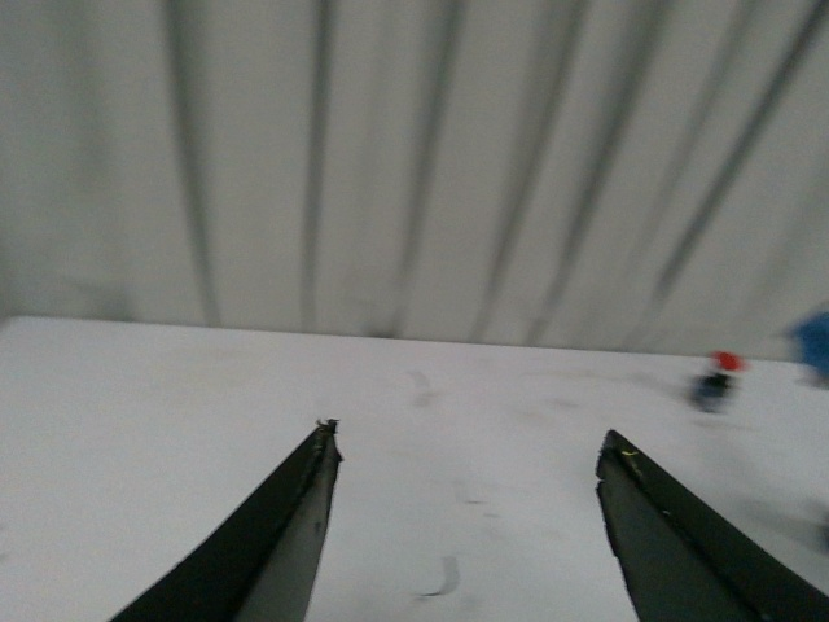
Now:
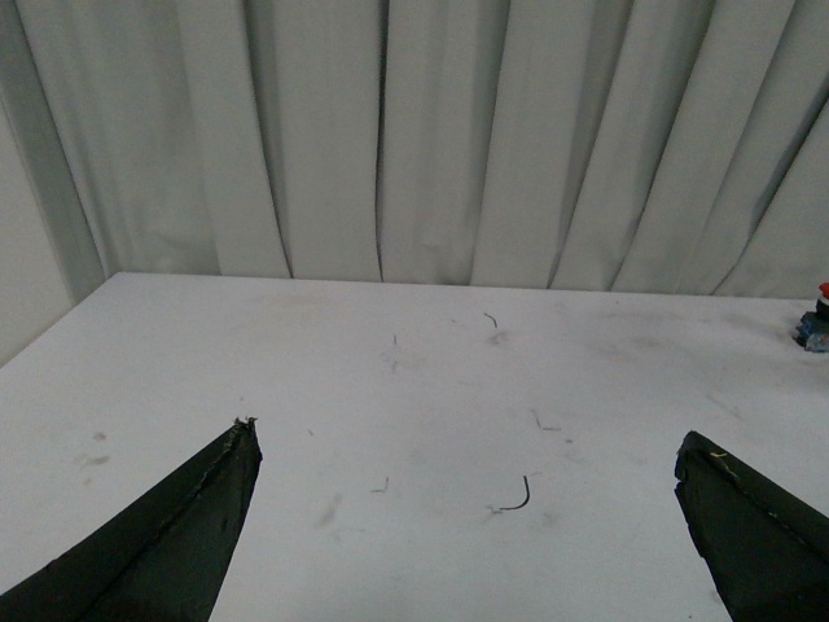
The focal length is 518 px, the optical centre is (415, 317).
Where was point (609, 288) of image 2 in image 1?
[530, 344]
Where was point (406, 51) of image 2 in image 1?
[343, 118]
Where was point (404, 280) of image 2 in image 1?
[333, 331]
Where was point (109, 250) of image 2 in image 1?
[6, 292]
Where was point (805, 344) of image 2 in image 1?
[700, 404]
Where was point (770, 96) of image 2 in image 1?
[677, 186]
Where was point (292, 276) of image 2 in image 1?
[215, 325]
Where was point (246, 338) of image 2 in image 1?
[165, 399]
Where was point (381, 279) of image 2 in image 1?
[310, 330]
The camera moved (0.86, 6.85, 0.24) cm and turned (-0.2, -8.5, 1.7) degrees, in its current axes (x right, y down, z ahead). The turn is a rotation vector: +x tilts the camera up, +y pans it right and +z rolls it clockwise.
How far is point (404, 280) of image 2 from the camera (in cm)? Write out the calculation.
In image 1: (333, 331)
Lens distortion: small
Corrected for the turn = (333, 331) rotated by (0.2, 8.5, -1.7) degrees = (411, 330)
Parallax in y = 330 − 280 = 50 px
Pixels from centre = 330 − 317 = 13 px
Depth = (focal length × move down − pixels from centre × move ahead) / parallax = (518 × 6.85 − 13 × 0.24) / 50 = (3548.3 − 3.12) / 50 = 3545.18 / 50 = 70.9 cm
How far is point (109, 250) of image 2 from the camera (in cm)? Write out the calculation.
In image 1: (6, 292)
Lens distortion: small
Corrected for the turn = (6, 292) rotated by (0.2, 8.5, -1.7) degrees = (118, 303)
Parallax in y = 303 − 250 = 53 px
Pixels from centre = 303 − 317 = -14 px
Depth = (focal length × move down − pixels from centre × move ahead) / parallax = (518 × 6.85 − (-14) × 0.24) / 53 = (3548.3 − (-3.36)) / 53 = 3551.66 / 53 = 67.0 cm
